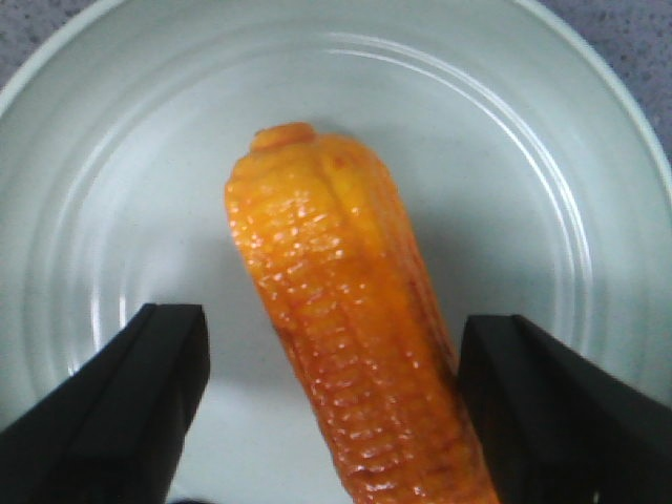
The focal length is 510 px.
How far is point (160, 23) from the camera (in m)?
0.131
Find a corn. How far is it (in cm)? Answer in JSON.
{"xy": [347, 347], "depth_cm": 11.6}
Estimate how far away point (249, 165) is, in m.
0.120
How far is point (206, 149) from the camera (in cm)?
14.9
